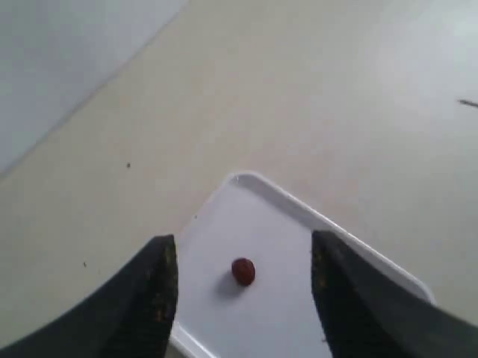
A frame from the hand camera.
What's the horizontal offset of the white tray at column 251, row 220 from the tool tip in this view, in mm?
14 millimeters right, more or less.
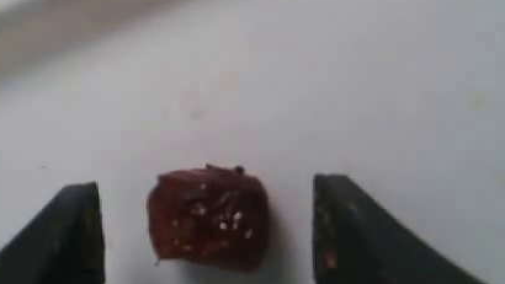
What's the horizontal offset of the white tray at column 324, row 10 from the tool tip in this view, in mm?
25 millimeters right, more or less.
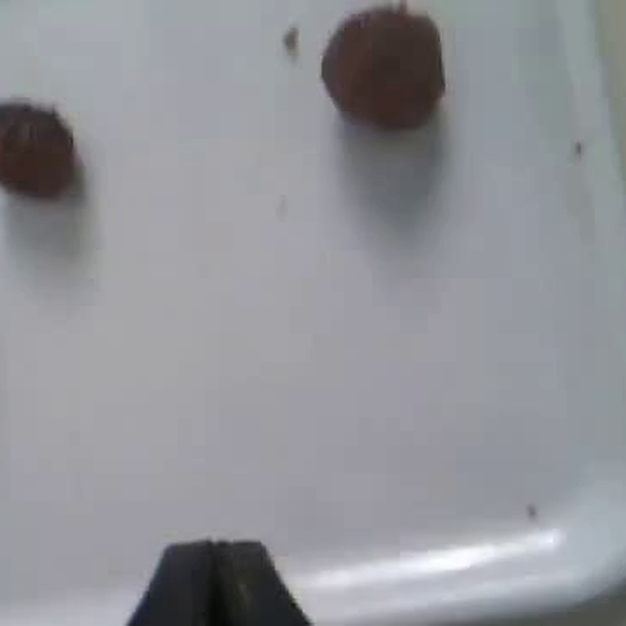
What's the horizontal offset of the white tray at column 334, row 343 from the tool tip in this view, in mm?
33 millimeters right, more or less.
